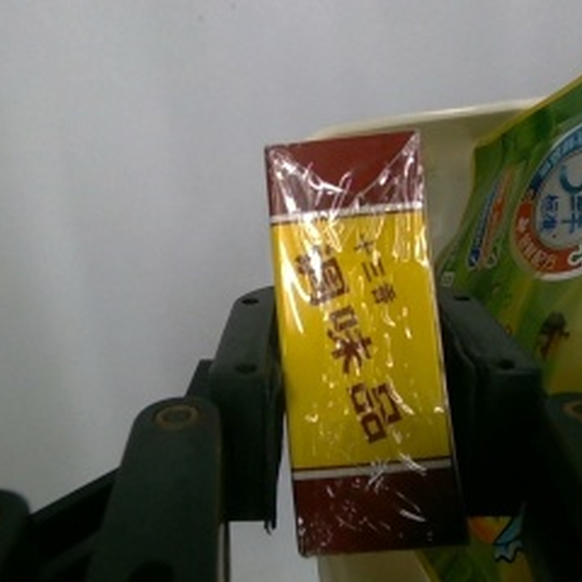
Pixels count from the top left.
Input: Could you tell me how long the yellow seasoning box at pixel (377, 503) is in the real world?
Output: 0.063 m
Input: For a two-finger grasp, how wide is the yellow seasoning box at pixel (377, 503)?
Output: 0.024 m
